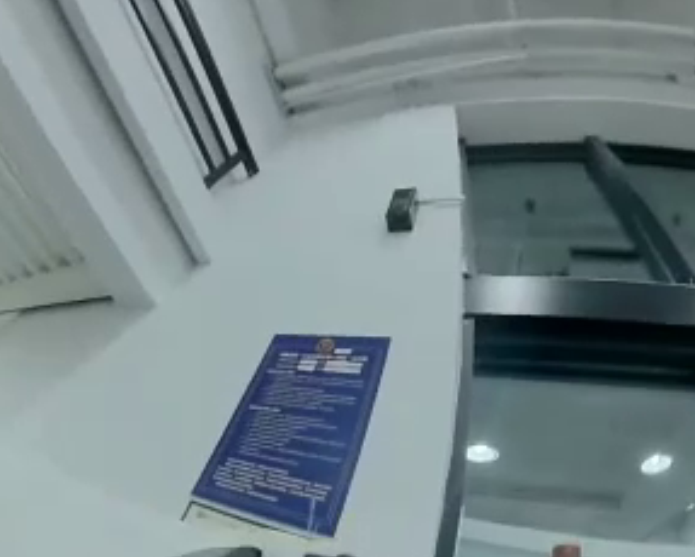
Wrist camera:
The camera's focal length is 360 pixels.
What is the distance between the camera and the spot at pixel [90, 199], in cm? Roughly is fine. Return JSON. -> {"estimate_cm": 103}
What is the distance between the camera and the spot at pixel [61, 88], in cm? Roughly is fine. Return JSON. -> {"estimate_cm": 94}
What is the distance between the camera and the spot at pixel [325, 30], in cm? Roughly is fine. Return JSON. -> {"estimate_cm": 289}
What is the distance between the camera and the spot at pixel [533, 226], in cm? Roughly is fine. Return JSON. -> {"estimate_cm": 199}
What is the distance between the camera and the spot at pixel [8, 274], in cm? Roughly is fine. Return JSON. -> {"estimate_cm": 185}
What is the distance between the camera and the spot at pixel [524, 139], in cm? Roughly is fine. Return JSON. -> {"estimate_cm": 267}
